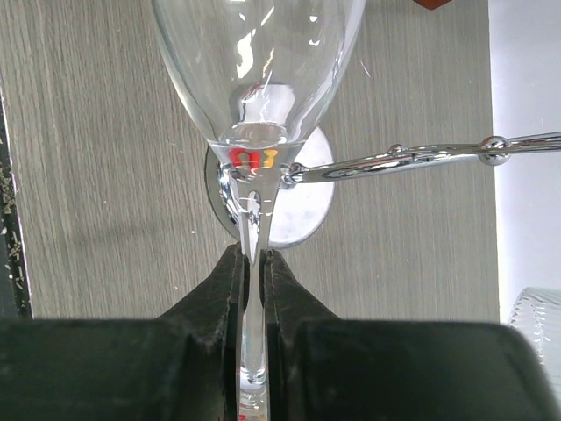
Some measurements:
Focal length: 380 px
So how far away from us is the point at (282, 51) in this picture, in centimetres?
I'd say 8.8 cm.
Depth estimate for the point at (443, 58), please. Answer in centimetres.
Its depth is about 57.3 cm.
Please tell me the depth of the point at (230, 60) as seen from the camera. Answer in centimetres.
The depth is 9.0 cm.
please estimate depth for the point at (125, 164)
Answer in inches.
I'd say 11.6 in.
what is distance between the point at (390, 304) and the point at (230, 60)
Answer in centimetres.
Approximately 47.2 cm.
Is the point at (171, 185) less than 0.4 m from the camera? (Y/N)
Y
